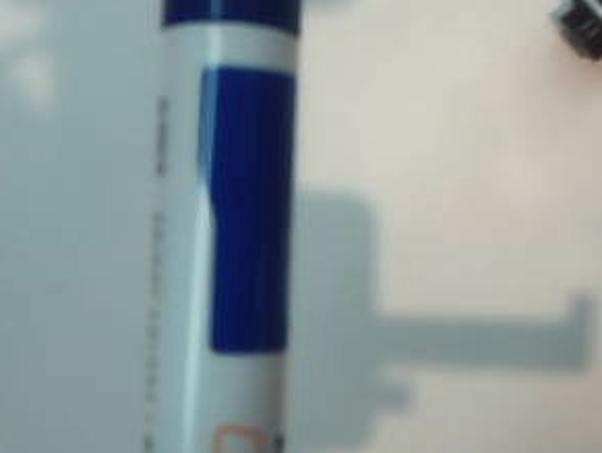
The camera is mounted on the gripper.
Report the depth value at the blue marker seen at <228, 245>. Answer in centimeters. 8.2cm
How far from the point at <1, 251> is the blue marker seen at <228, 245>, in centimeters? 16.9cm
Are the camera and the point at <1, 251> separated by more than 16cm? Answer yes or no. yes
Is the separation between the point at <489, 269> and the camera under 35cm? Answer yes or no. yes
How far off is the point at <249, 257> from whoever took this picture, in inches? 3.3in
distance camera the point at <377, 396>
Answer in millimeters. 235mm
